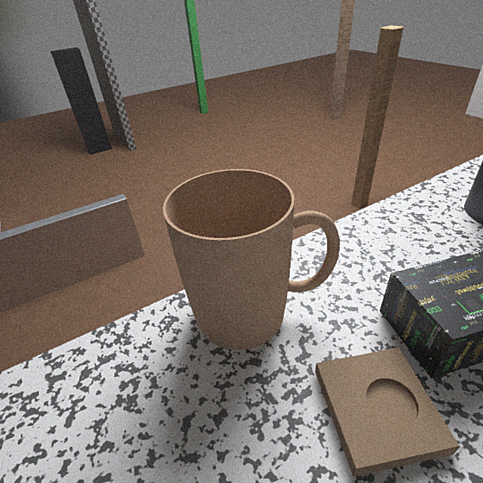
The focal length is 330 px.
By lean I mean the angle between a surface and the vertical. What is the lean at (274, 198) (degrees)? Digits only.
0

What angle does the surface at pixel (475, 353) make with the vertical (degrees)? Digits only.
0

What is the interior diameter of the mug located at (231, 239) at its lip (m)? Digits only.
0.088

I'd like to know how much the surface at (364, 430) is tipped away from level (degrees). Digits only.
0

